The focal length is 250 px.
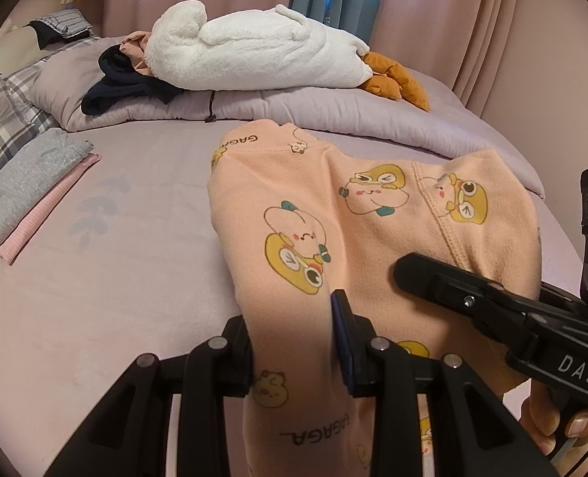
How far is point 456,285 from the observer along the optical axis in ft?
0.244

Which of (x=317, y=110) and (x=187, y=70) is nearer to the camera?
(x=187, y=70)

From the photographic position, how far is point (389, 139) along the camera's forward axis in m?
0.439

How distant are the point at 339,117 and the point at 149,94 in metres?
0.391

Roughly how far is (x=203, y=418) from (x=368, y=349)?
0.177 ft

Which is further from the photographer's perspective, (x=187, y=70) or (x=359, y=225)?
(x=187, y=70)

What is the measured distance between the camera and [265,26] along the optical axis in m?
0.306

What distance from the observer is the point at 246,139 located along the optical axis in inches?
5.15

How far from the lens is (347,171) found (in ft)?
0.438

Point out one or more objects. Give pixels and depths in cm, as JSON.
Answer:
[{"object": "white plush toy", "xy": [261, 46], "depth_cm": 31.1}, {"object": "rolled quilt", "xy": [341, 109], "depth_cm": 40.8}, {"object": "small peach garment", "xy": [341, 222], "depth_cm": 12.1}]

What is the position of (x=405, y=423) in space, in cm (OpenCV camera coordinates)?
(2.6, 4.4, 4.1)

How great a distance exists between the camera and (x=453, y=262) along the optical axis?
0.282ft

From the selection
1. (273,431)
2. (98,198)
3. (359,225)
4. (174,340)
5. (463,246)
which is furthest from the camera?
(98,198)

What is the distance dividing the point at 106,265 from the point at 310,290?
0.739ft

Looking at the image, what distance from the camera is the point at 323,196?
127 mm

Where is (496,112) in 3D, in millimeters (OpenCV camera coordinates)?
(1134, -715, 884)

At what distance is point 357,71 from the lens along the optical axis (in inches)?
17.91

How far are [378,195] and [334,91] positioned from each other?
41.9 centimetres
